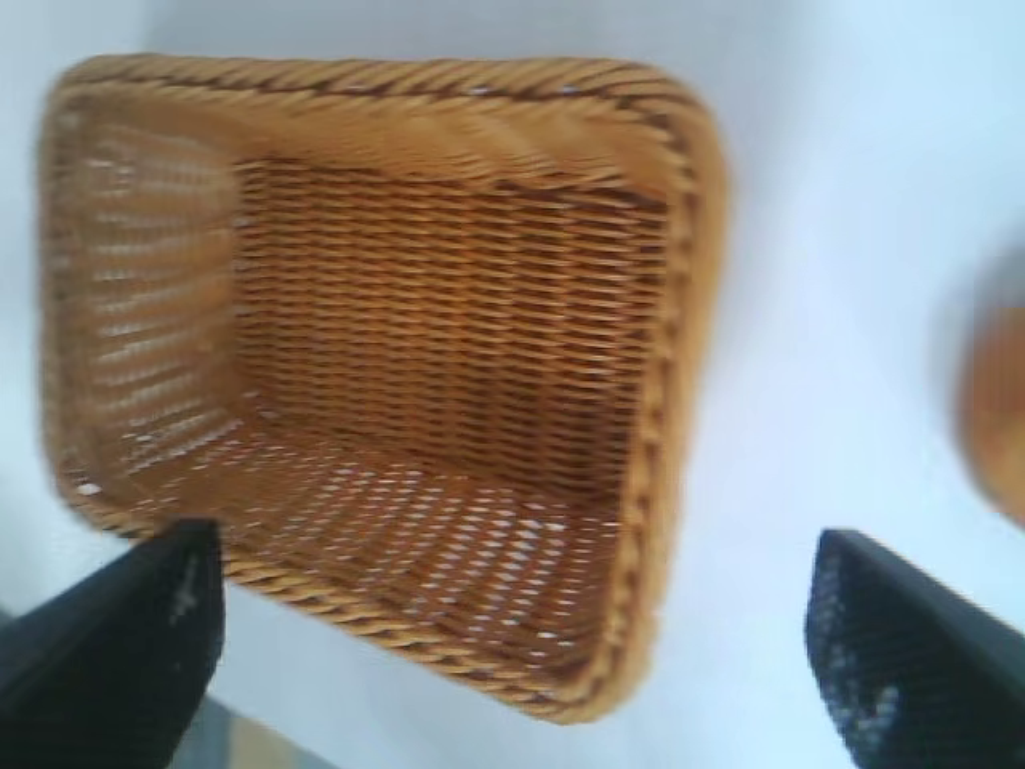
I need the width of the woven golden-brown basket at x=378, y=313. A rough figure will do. 0.19 m, roughly.
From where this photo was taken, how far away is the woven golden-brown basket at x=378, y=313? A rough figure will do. About 0.36 m from the camera.
